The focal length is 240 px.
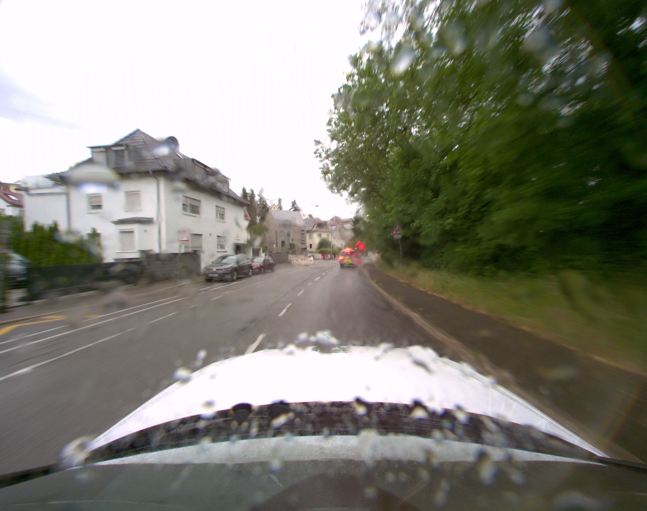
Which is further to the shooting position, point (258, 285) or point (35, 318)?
point (258, 285)

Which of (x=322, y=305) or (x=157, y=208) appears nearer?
(x=322, y=305)

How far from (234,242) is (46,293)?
18.4 meters

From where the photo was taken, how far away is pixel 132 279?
1244cm

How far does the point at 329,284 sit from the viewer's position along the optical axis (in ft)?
40.2

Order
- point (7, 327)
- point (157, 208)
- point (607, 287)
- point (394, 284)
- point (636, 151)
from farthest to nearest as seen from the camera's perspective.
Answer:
1. point (157, 208)
2. point (394, 284)
3. point (7, 327)
4. point (607, 287)
5. point (636, 151)

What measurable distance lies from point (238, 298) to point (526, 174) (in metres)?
8.64

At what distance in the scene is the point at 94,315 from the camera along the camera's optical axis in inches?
263

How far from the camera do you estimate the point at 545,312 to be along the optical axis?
430 cm

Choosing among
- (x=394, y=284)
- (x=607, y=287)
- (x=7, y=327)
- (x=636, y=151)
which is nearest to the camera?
(x=636, y=151)

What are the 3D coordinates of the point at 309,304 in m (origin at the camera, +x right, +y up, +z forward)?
(-0.58, -1.53, 7.38)

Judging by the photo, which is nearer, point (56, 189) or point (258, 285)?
point (258, 285)

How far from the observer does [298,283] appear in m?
13.0

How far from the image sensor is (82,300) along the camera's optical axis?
29.4ft

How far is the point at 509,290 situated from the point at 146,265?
1604cm

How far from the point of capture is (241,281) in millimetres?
14122

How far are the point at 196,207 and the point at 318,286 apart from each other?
1620 cm

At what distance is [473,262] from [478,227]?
3.60 m

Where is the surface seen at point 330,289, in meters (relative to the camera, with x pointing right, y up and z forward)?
(0.13, -1.53, 10.61)

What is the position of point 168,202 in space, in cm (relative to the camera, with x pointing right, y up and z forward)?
(-1152, 365, 1750)

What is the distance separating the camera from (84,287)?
998 cm

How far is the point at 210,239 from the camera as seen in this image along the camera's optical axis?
2238 cm

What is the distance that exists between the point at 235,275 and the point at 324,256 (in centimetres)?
4236
